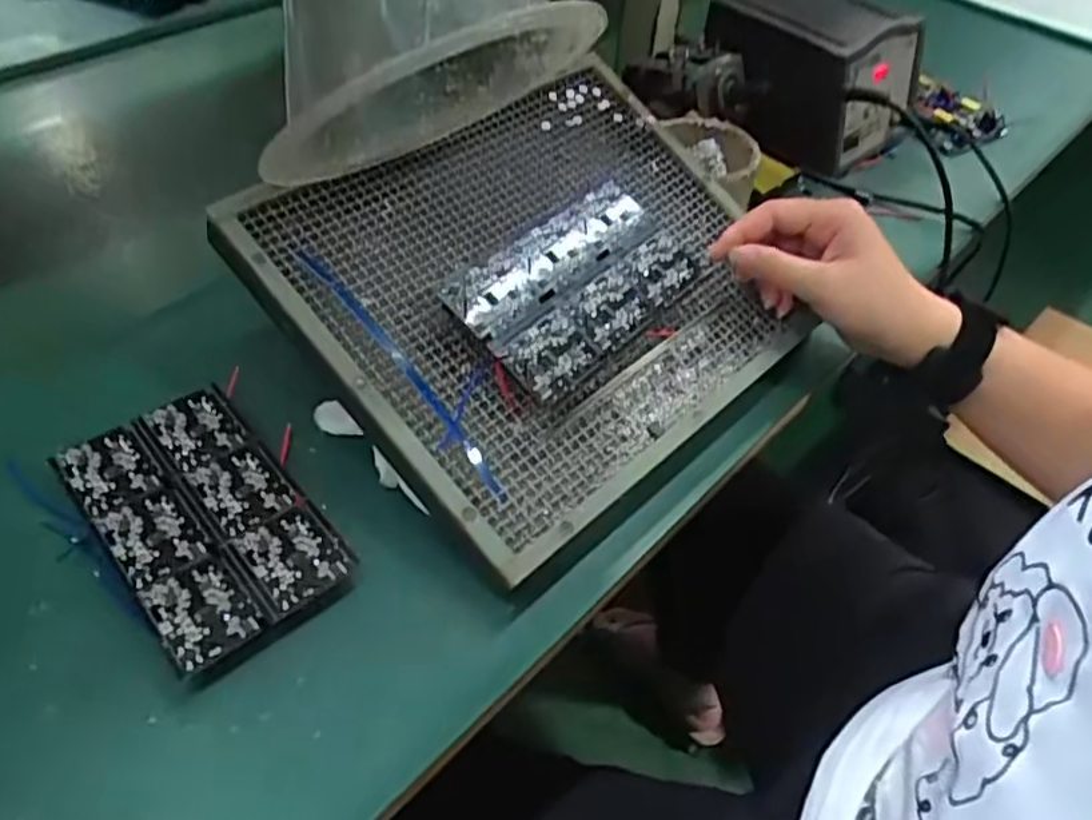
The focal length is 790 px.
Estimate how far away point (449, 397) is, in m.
0.450
